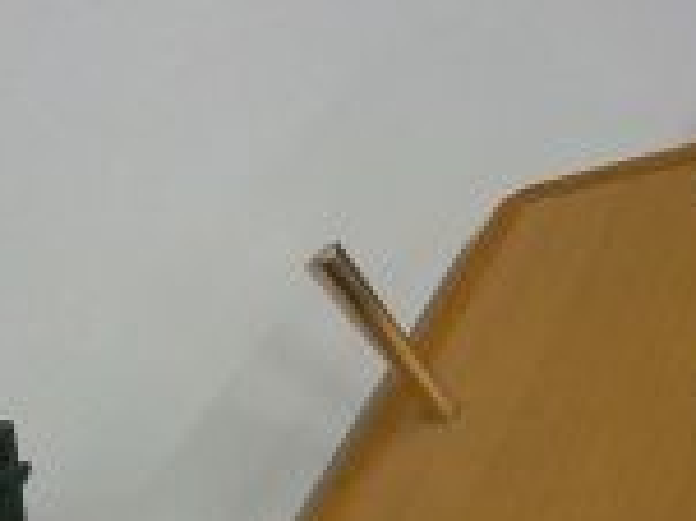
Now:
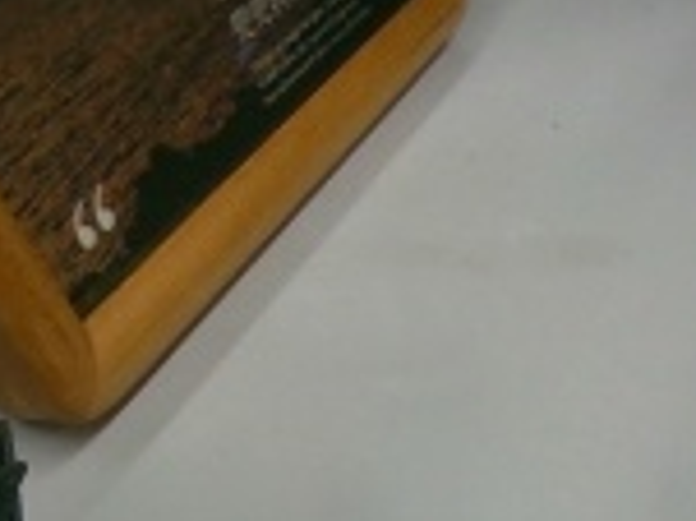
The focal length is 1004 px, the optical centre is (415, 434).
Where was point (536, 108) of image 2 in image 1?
hidden
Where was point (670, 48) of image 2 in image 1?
out of view
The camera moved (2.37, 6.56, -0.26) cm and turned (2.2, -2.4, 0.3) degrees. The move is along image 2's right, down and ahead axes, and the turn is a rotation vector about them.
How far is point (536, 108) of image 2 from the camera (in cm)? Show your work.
Same point in image 1: hidden, so can't triangulate
Depth by eye ≈ 26.0 cm
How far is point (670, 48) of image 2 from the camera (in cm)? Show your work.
Same point in image 1: out of view, so can't triangulate
Depth by eye ≈ 28.5 cm
